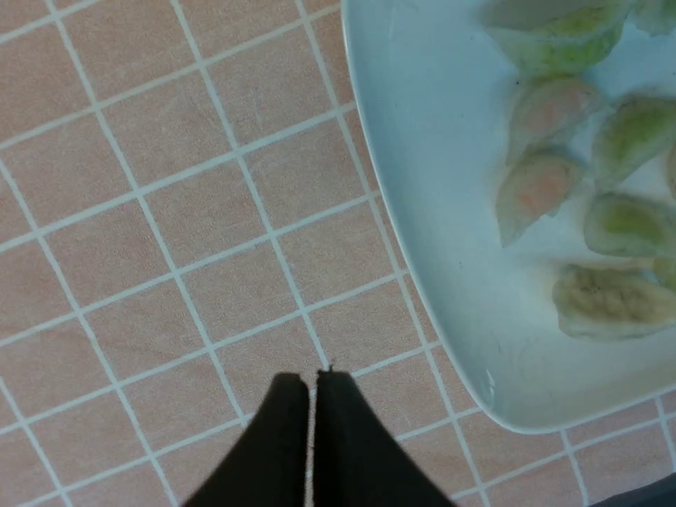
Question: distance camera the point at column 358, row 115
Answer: 276 mm

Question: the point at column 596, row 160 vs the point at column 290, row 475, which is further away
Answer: the point at column 596, row 160

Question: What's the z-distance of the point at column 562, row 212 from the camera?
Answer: 285 mm

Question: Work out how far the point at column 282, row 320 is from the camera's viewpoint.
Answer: 291 mm

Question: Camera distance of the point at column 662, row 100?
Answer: 282 mm

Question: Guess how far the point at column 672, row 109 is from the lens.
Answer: 276 mm

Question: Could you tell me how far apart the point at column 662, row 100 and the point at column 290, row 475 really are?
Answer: 265 mm

